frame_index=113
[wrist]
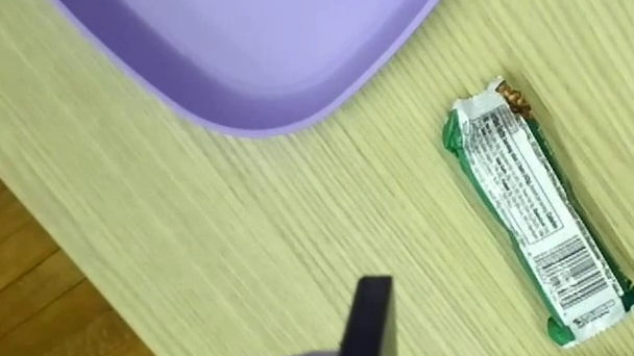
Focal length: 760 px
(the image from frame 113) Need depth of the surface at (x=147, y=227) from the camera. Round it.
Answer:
16 inches.
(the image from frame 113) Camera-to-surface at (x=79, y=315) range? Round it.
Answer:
50 inches.
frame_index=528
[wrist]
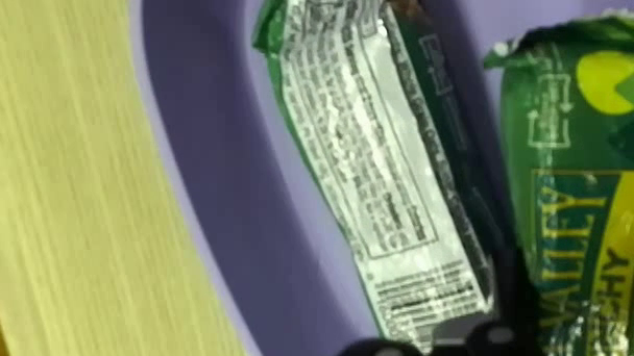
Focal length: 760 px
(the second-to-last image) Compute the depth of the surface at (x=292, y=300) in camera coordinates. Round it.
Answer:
16 inches.
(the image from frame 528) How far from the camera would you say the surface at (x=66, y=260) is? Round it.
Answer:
10 inches.
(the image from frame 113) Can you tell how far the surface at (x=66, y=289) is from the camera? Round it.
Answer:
50 inches.
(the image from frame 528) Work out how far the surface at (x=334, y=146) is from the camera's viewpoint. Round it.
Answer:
7 inches.
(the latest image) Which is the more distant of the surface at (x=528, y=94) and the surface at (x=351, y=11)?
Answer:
The surface at (x=351, y=11).
